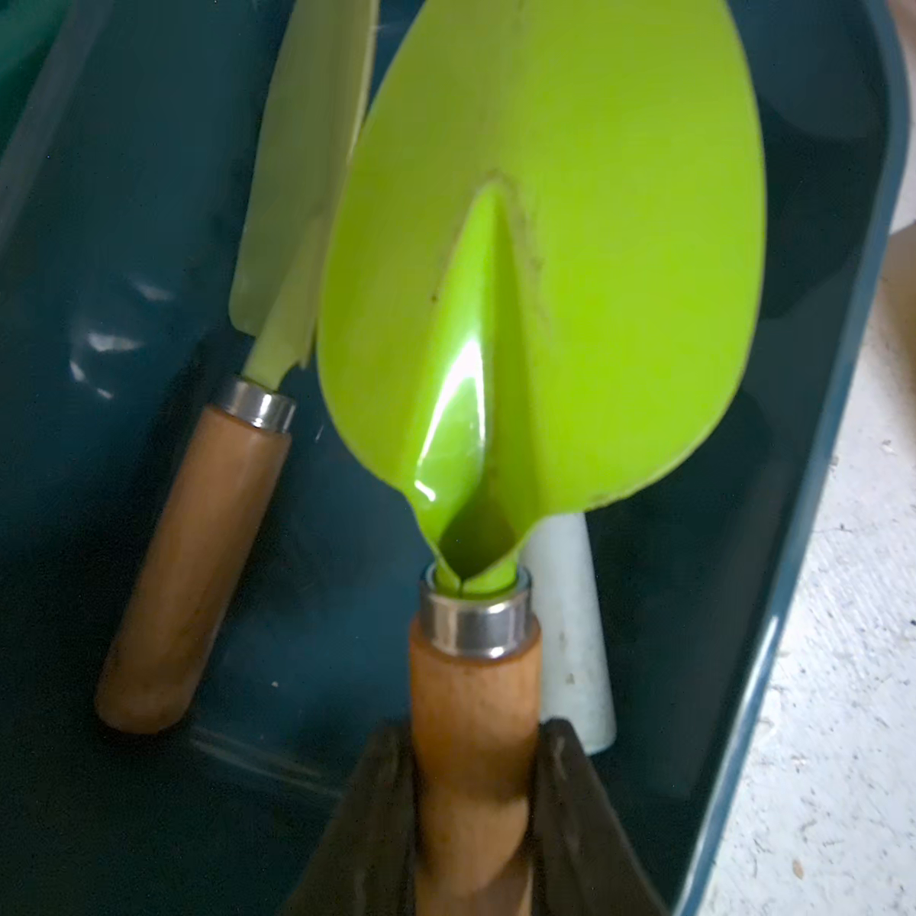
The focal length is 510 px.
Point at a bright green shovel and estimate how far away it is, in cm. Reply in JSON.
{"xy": [549, 249], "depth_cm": 7.3}
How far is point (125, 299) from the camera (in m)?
0.12
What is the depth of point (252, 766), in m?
0.15
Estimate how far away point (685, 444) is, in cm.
7.5
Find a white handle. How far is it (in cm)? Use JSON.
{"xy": [559, 589], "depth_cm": 13.3}
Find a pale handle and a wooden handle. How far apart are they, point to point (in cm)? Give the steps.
Pale handle: pixel (472, 701), depth ≈ 7.3 cm
Wooden handle: pixel (218, 501), depth ≈ 12.9 cm
Offset across the image ≈ 6.8 cm
Depth offset = 12.9 - 7.3 = 5.6 cm
Straight-line distance = √(offset across the image² + depth offset²) = √(6.8² + 5.6²) = 8.8 cm
